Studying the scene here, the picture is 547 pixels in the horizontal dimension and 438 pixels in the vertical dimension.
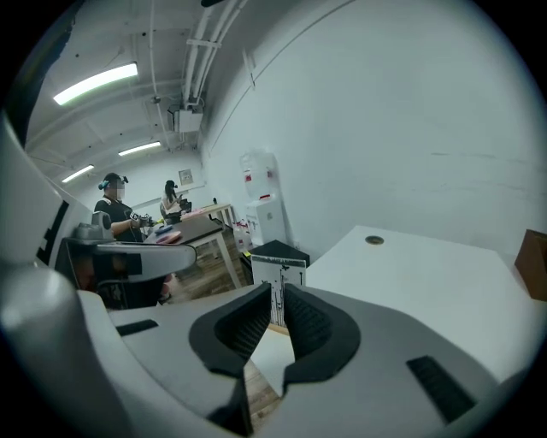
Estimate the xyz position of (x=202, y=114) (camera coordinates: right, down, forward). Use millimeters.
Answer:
(-1580, -2291, 2121)

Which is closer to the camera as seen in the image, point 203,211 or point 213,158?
point 203,211

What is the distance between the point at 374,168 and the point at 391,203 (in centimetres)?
19.8

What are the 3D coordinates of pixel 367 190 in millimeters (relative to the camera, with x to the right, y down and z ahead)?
(512, -161, 617)

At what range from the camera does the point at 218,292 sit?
133.3 centimetres

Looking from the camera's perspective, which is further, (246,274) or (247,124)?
(247,124)

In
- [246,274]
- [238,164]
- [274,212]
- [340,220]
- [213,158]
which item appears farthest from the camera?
[213,158]

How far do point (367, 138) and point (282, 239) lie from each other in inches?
44.04

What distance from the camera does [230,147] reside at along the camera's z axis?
187.3 centimetres

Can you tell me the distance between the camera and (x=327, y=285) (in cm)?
28.3

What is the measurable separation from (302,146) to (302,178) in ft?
0.783

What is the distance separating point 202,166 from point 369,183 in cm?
542.3

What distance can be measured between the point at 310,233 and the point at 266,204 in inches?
18.73

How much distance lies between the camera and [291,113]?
81.1 centimetres

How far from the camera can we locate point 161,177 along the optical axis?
365.0 cm

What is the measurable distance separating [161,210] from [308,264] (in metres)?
3.138

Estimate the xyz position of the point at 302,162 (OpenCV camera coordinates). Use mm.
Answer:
(213, -425, 914)

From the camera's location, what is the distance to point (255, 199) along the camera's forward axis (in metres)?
1.239

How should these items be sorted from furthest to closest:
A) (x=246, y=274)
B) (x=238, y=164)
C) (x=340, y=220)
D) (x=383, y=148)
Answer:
(x=238, y=164) > (x=246, y=274) > (x=340, y=220) > (x=383, y=148)

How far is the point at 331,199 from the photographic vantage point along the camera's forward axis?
0.831 m

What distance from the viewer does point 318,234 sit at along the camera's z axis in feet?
3.367

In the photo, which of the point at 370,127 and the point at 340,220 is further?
the point at 340,220

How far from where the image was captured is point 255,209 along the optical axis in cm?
113.4
